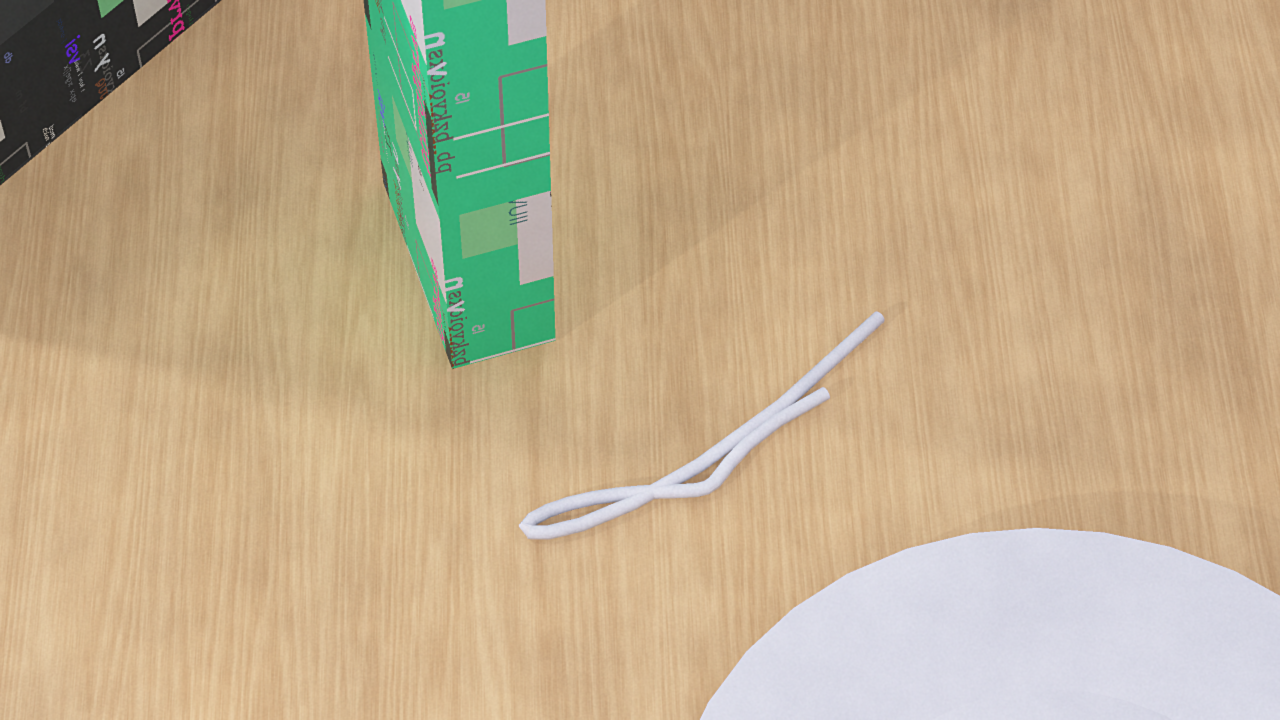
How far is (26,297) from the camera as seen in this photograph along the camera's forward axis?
96.6cm

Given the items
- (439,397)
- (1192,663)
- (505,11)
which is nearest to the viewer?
(505,11)

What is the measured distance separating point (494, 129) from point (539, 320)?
0.106 metres

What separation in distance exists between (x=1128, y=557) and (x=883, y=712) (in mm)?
95

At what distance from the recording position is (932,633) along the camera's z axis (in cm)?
88.2

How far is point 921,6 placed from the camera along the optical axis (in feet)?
3.426

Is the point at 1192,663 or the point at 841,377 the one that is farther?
the point at 841,377

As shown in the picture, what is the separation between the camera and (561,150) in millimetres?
1004

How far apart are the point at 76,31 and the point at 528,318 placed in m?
0.191

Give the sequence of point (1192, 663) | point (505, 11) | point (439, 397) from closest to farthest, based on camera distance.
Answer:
point (505, 11) < point (1192, 663) < point (439, 397)

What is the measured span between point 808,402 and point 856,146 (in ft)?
0.377

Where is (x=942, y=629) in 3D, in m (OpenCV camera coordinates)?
(0.095, 0.084, 0.883)

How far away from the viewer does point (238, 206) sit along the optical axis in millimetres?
989

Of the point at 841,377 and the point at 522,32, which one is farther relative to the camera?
the point at 841,377

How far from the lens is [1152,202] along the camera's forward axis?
3.258 feet

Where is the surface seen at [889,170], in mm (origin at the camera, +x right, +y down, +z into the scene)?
(88, -67, 1000)

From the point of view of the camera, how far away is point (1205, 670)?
34.51 inches

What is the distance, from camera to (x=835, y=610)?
883 mm

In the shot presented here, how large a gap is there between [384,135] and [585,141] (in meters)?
0.084

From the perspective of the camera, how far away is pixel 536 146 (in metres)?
0.868

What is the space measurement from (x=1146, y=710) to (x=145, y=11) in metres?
0.428

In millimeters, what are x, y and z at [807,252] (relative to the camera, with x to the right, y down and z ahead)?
(58, -37, 979)

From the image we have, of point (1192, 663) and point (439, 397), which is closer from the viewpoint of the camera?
point (1192, 663)
